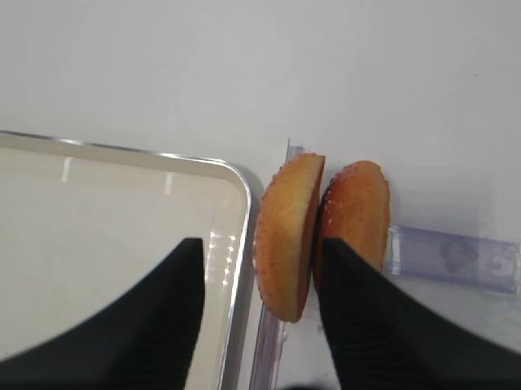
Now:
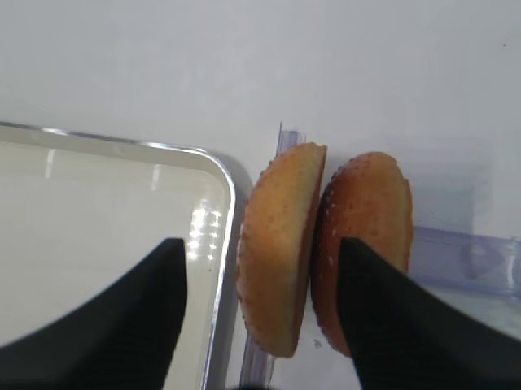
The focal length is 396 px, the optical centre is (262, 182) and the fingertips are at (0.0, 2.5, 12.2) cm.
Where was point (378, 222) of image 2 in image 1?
[362, 211]
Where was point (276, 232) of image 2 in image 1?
[284, 217]
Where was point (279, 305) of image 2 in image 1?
[287, 274]
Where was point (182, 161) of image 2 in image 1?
[205, 171]
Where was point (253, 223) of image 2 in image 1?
[267, 212]
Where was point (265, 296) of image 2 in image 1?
[276, 266]
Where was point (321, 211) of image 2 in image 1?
[321, 207]
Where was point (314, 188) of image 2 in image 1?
[314, 185]
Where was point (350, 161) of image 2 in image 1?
[344, 168]
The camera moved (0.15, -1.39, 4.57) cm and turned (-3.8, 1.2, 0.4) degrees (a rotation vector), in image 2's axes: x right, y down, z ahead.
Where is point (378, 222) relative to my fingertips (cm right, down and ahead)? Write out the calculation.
Same point in image 1: (362, 211)
Lens distortion: small
Corrected for the turn = (362, 211) rotated by (3.8, -1.2, -0.4) degrees = (353, 184)
Shift in y = 184 − 222 = -38 px
Pixels from centre = 184 − 182 = 2 px
Depth = (focal length × move down − pixels from centre × move ahead) ÷ shift = (396 × (-1.39) − 2 × 4.57) ÷ (-38) = (-550.44 − 9.14) ÷ (-38) = -559.58 ÷ (-38) = 14.7 cm
Right of the camera = (x − centre x) × depth ÷ focal length = (378 − 262) × 14.7 ÷ 396 = 4.3 cm
Down from the camera = (y − centre y) × depth ÷ focal length = (222 − 182) × 14.7 ÷ 396 = 1.5 cm
Offset = (right, down, depth) − fingertips = (4.3, 1.5, 14.7) − (0.0, 2.5, 12.2) = (4.3, -1.0, 2.5) cm
Between the fingers? no
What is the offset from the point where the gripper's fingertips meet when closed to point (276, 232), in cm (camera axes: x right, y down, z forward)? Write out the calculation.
Same point in image 1: (284, 217)
Lens distortion: small
Corrected for the turn = (284, 217) rotated by (3.8, -1.2, -0.4) degrees = (276, 191)
Shift in y = 191 − 232 = -41 px
Pixels from centre = 191 − 182 = 9 px
Depth = (focal length × move down − pixels from centre × move ahead) ÷ shift = (396 × (-1.39) − 9 × 4.57) ÷ (-41) = (-550.44 − 41.13) ÷ (-41) = -591.57 ÷ (-41) = 14.4 cm
Right of the camera = (x − centre x) × depth ÷ focal length = (276 − 262) × 14.4 ÷ 396 = 0.5 cm
Down from the camera = (y − centre y) × depth ÷ focal length = (232 − 182) × 14.4 ÷ 396 = 1.8 cm
Offset = (right, down, depth) − fingertips = (0.5, 1.8, 14.4) − (0.0, 2.5, 12.2) = (0.5, -0.7, 2.2) cm
Between the fingers? no
